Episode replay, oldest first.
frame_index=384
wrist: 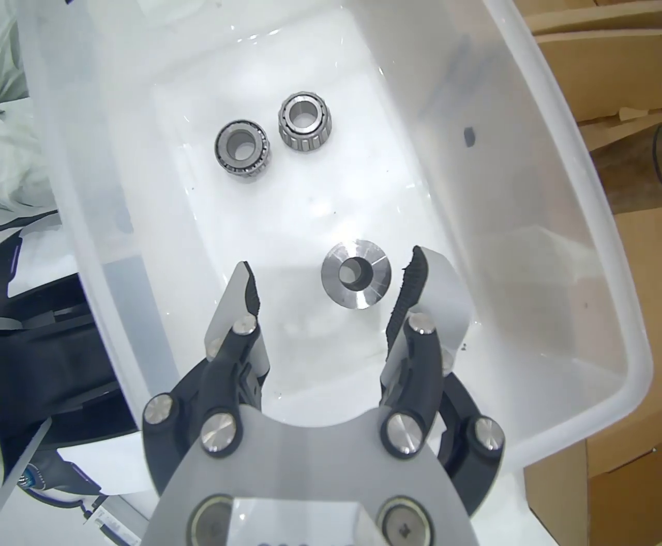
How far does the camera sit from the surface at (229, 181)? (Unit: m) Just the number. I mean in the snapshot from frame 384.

0.183

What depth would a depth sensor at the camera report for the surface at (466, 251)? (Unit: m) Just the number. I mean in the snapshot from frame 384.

0.169

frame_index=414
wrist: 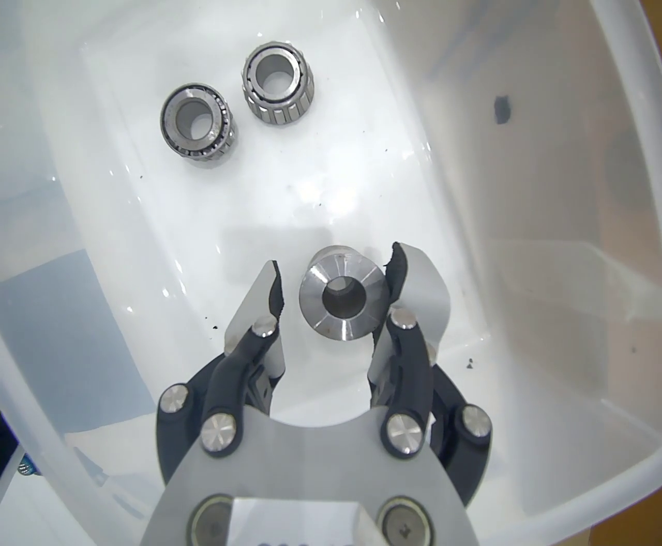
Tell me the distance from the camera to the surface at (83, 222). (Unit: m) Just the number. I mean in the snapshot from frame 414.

0.146

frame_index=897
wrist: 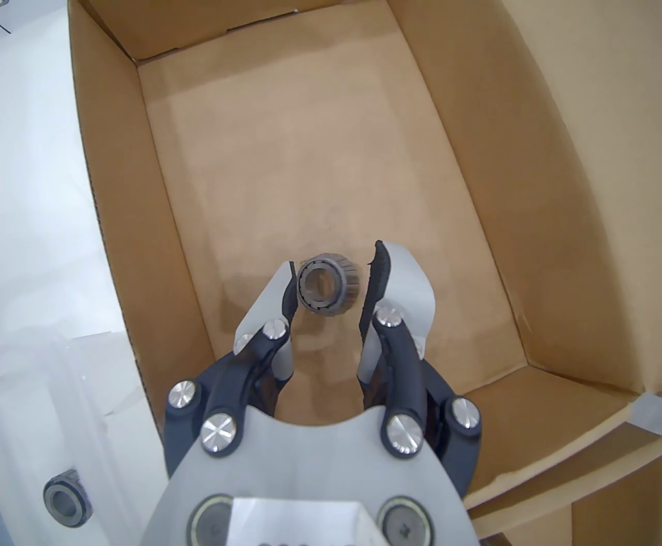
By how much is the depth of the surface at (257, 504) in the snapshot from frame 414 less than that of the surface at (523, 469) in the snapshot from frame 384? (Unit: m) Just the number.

0.132

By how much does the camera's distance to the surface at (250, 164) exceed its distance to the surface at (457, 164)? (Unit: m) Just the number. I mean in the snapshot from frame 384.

0.024

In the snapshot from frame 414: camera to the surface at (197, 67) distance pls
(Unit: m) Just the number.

0.135

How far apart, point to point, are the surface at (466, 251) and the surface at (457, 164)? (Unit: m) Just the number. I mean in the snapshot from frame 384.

0.060

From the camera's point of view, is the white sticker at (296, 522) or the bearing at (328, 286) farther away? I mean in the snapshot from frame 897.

bearing

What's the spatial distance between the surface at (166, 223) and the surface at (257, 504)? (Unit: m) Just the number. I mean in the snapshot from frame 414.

0.150

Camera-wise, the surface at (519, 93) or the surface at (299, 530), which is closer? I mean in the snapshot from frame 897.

surface at (299, 530)

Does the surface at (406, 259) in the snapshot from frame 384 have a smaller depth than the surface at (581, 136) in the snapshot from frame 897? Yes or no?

No

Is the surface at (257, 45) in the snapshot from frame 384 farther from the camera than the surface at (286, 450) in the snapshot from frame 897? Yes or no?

Yes

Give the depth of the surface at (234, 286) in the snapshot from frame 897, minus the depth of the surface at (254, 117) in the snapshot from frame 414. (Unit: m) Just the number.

0.022

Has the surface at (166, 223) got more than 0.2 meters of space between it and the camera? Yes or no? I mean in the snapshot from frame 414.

No

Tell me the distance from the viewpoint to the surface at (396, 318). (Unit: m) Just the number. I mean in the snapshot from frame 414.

0.084

